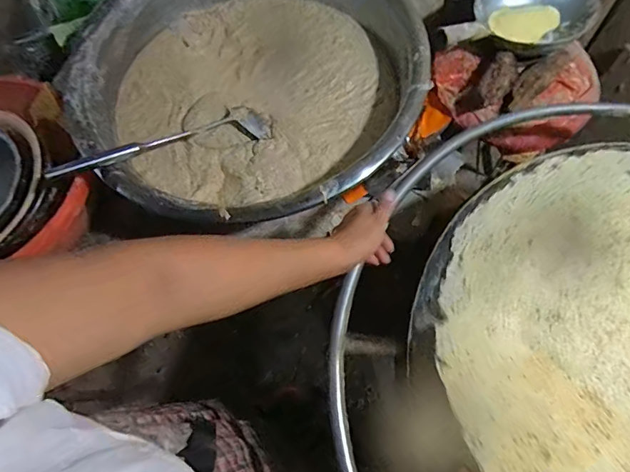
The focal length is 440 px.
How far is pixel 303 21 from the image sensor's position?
896 mm

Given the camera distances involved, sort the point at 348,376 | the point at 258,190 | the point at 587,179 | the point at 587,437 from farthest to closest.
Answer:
the point at 348,376 → the point at 258,190 → the point at 587,179 → the point at 587,437

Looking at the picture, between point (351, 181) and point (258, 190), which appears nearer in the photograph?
point (351, 181)

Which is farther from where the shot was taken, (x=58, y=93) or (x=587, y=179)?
(x=58, y=93)

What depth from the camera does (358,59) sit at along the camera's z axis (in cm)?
83.5

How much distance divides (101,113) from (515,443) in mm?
789

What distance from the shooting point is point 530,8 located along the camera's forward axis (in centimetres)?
85.1

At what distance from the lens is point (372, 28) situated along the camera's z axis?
2.772 feet

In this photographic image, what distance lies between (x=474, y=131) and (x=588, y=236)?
0.219m

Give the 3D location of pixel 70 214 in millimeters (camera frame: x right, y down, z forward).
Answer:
(-387, -35, 754)

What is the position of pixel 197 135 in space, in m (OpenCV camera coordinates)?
(-0.197, -0.173, 0.776)

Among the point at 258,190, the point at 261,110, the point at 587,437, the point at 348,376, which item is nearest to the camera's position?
the point at 587,437

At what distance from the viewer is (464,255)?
546mm

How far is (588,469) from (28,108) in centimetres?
96.5

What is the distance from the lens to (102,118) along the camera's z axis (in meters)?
0.803

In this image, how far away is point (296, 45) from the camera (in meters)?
0.864

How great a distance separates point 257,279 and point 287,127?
1.468ft

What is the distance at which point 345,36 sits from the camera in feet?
2.804

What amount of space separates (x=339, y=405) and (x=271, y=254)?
21.2cm

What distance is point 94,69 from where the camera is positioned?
800 millimetres

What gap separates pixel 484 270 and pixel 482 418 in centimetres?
19.0

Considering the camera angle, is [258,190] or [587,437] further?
[258,190]

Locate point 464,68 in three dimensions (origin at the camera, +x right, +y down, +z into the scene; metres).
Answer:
(0.299, -0.334, 0.839)
